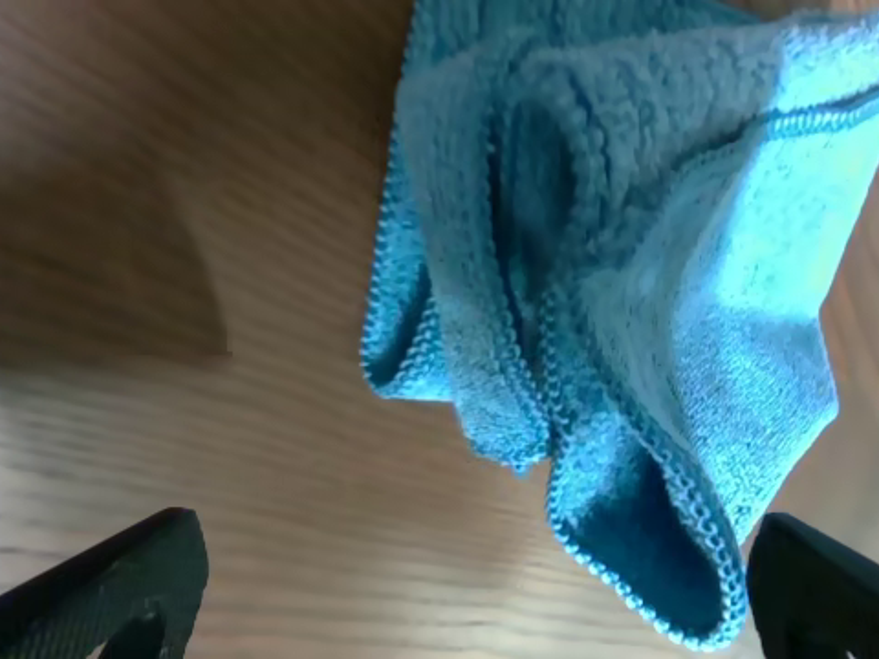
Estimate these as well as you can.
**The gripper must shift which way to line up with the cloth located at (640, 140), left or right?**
Right.

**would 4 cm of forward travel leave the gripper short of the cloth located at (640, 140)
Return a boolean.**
False

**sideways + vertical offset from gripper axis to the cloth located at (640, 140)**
2.5 cm to the right, then 5.9 cm up.

